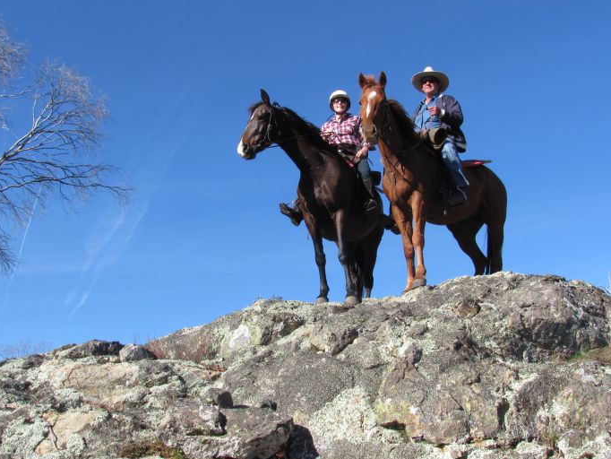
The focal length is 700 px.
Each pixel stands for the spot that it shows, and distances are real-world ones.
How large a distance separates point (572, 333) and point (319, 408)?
259cm

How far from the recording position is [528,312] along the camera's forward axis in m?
6.98

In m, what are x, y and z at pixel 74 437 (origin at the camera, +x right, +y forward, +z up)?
(-1.99, 6.14, -1.80)

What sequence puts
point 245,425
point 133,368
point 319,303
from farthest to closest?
point 319,303
point 133,368
point 245,425

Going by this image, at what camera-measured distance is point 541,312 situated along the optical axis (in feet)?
22.7

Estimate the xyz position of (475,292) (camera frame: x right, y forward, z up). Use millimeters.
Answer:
(1904, 7800, -708)

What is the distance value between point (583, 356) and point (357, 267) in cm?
559

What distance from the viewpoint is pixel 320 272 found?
10651 mm

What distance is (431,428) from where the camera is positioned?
5.78m

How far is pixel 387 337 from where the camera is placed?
23.8 ft

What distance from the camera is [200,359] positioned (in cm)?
882

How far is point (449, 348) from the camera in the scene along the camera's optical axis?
661 cm

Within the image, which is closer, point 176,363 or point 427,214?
point 176,363

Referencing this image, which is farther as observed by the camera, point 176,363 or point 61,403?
point 176,363

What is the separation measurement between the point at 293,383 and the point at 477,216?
546cm

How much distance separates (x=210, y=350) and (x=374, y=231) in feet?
15.0

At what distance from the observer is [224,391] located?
22.1 feet

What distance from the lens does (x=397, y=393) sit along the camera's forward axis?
6226 mm

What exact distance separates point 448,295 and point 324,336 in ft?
5.06

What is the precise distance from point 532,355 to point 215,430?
3.13m

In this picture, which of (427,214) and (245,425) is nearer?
(245,425)

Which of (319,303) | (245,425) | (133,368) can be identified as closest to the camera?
(245,425)

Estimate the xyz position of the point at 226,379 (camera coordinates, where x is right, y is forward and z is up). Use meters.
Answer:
(-0.85, 7.61, -1.62)
